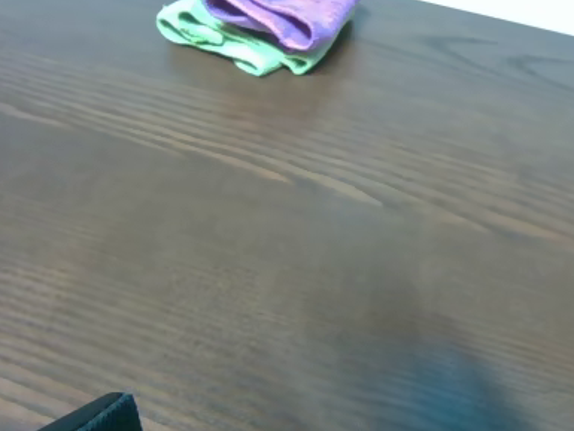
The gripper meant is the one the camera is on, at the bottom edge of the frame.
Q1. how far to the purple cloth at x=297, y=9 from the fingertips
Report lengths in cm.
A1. 35.9 centimeters

